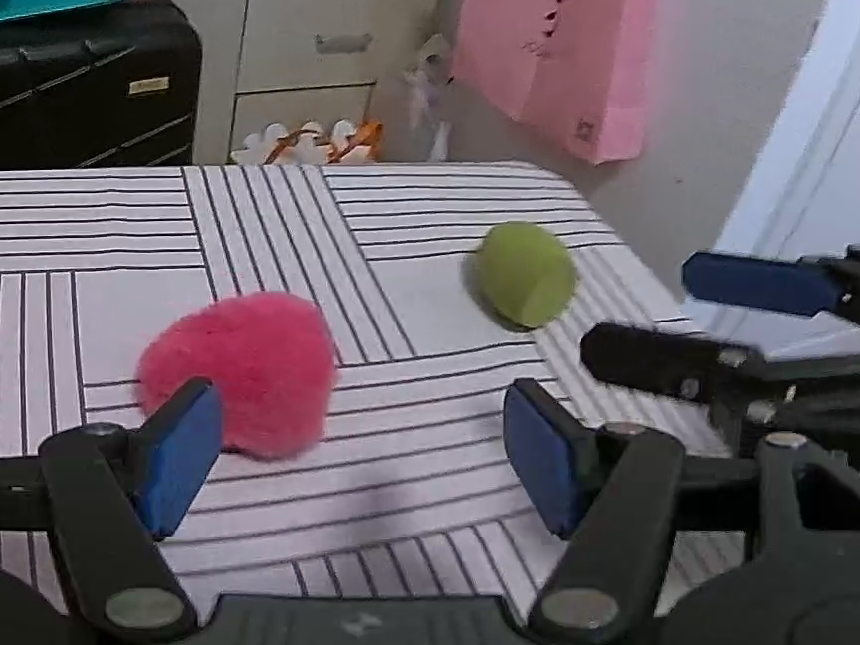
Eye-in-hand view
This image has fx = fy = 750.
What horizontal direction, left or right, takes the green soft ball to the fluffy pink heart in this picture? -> Left
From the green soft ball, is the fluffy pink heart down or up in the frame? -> Down
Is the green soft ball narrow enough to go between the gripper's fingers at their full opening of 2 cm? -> No
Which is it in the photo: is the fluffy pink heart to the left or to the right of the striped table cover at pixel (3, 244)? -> Right
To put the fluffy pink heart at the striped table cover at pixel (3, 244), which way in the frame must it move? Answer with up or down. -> Up
